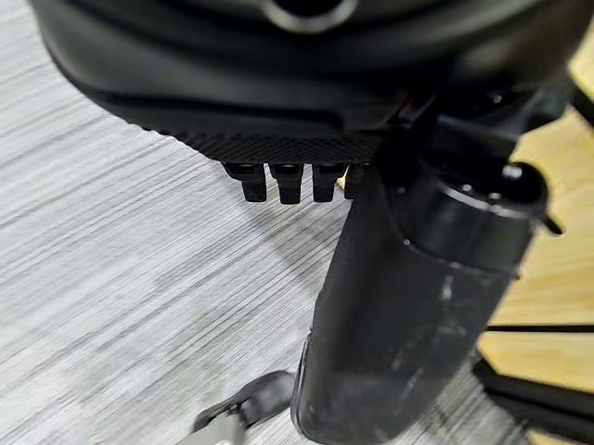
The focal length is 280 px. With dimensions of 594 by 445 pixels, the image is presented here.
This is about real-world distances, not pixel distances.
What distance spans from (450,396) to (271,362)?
37.1 centimetres

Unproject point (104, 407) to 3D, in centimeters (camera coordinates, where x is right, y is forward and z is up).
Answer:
(-36.1, 49.4, -30.3)

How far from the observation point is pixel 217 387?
52.6 cm

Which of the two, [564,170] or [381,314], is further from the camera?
[564,170]

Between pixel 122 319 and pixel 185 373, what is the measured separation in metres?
0.16

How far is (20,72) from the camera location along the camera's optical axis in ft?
2.26

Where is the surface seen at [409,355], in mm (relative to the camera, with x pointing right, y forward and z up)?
(22, 62, -27)

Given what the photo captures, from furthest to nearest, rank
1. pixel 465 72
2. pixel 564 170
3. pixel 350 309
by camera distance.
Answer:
pixel 564 170, pixel 350 309, pixel 465 72

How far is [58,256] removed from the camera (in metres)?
0.56

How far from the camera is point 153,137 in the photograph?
0.68 metres

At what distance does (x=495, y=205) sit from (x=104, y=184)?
76.2 centimetres

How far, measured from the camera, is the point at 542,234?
0.977 feet

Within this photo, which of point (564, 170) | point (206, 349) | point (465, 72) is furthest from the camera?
point (206, 349)

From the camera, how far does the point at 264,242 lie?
2.048ft

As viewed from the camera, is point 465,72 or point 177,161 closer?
point 465,72

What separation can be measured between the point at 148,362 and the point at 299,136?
0.61 m

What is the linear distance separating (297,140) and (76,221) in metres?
0.71

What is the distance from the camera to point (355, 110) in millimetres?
52

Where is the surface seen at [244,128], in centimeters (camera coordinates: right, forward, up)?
(-1.5, 6.3, 2.4)

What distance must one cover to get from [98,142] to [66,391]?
52.0 centimetres

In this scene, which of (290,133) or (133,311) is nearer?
(290,133)

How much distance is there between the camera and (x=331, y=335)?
72 mm

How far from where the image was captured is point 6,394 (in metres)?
0.48
